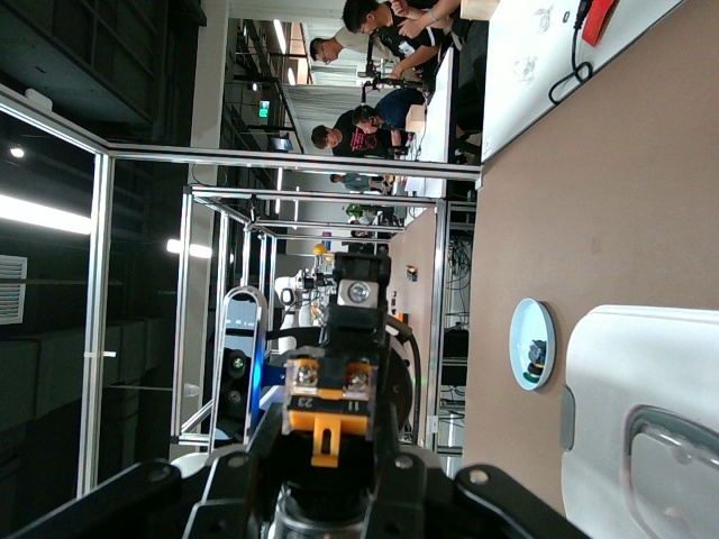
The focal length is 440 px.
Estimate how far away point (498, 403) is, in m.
1.08
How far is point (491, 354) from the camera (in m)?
1.16
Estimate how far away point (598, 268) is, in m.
0.68
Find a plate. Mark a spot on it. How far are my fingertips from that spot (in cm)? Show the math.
Where the fingertips would meet: at (333, 429), depth: about 16.4 cm
Plate: at (533, 341), depth: about 86.1 cm
Ahead = object depth - fingertip depth = 86.1 - 16.4 = 69.7 cm
Right of the fingertips: about 35.0 cm
Down from the fingertips: about 8.1 cm
Total distance = sqrt(ahead^2 + right^2 + down^2) = sqrt(69.7^2 + 35.0^2 + 8.1^2) = 78.4 cm
